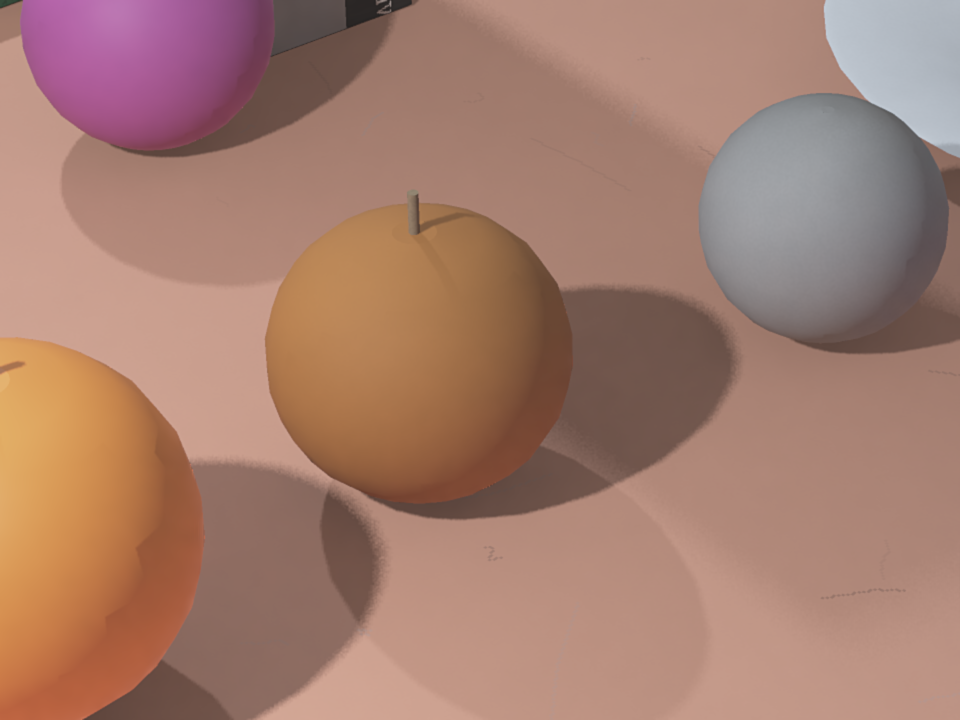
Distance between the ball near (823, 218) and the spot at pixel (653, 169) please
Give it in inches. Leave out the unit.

4.5

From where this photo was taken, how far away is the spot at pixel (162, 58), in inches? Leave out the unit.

32.9

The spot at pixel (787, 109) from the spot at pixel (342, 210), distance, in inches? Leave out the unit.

5.3

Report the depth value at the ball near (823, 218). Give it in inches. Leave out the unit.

29.7

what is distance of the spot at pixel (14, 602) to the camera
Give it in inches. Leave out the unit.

25.0

